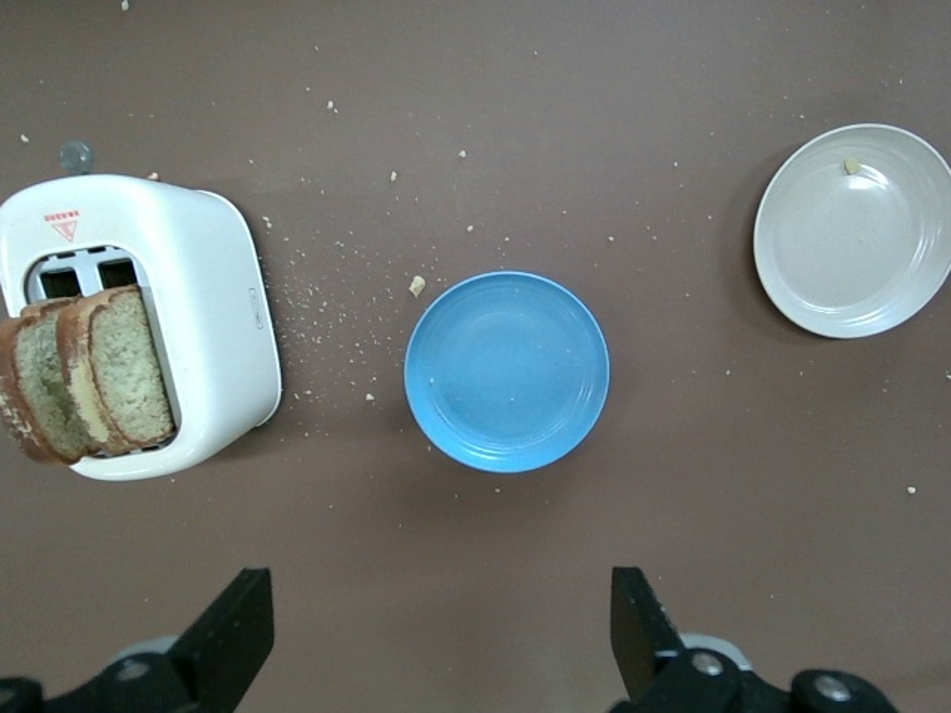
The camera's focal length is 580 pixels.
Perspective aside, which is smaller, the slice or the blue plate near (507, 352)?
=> The slice.
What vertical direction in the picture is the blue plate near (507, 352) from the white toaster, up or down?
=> Down.
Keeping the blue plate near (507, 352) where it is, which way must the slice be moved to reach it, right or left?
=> Right.
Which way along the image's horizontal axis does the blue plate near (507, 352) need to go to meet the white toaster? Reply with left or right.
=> Left.
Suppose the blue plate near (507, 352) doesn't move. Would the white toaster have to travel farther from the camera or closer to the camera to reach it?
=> Farther.
